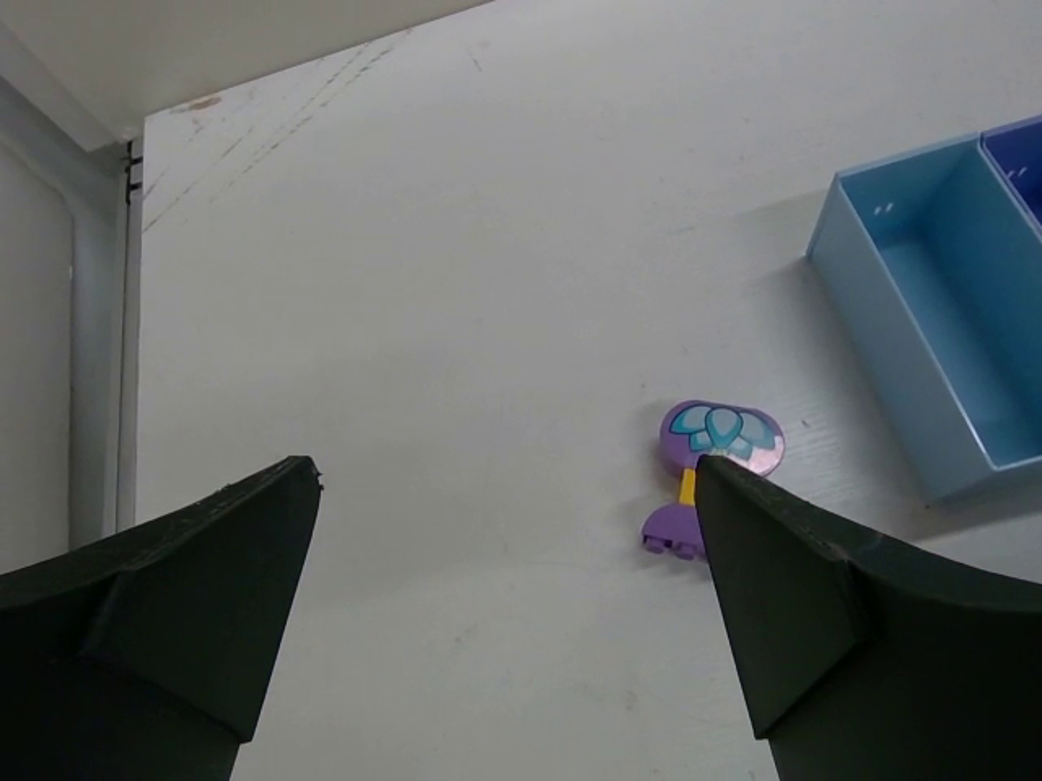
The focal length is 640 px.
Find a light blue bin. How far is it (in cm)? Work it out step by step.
Pixel: (945, 326)
Edges: (924, 150), (924, 490)
Apparent size = 490 - 150 = 340 px
Physical size ≈ 17.6 cm
Distance = focal length · physical size / apparent size = 640 · 17.6 / 340 = 33.1 cm
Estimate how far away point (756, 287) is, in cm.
39.1
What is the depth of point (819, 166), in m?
0.414
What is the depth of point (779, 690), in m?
0.102
